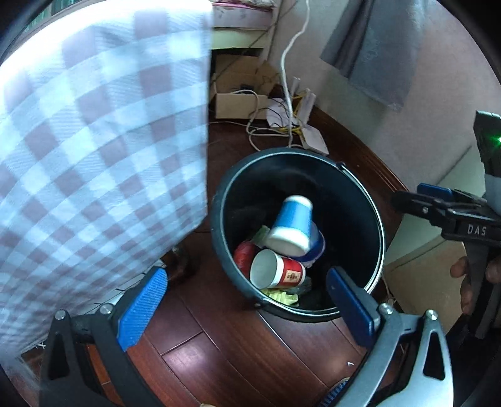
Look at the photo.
Query: Is the blue-and-white paper cup located at (287, 238) over 100 mm across? Write 1 for yes and 0 for no.
Result: 0
Query: Using the black trash bin located at (251, 194) as the anchor, which vertical direction in the image is the red-and-white cup located at (272, 270)? Answer up or down.
Result: down
Query: I'm curious, is the red-and-white cup located at (272, 270) narrower than 100 mm? Write 1 for yes and 0 for no.
Result: 1
Query: How far should the black trash bin located at (251, 194) move left/right, up/down and forward/back, in the camera's frame, to reach where the blue-and-white paper cup located at (287, 238) is?
Result: right by 53 mm, down by 69 mm, back by 39 mm
